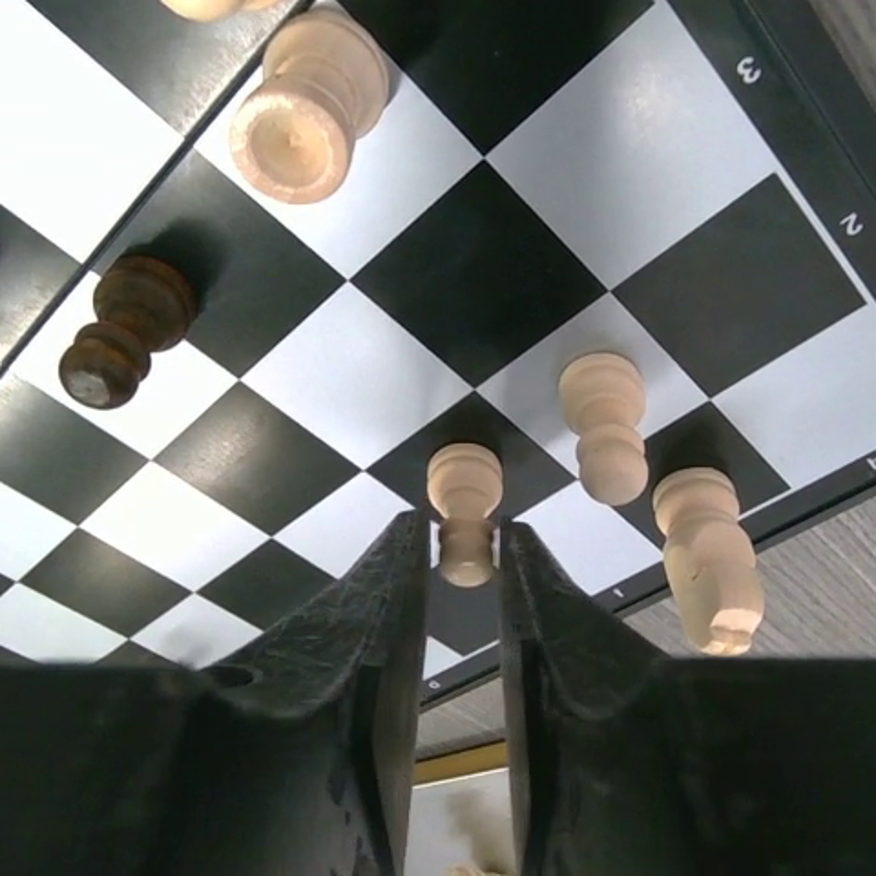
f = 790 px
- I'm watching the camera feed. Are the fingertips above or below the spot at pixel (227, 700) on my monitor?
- The fingertips appear above the spot at pixel (227, 700) in the photo.
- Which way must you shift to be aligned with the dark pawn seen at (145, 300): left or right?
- Left, that's it.
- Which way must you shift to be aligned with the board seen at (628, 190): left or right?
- Right, that's it.
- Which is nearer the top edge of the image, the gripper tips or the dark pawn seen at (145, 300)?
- The dark pawn seen at (145, 300) is nearer the top of the image than the gripper tips.
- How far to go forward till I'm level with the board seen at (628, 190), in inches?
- Close to 1.1 inches.
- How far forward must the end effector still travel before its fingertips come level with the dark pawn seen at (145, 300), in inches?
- 0.7 inches forward.
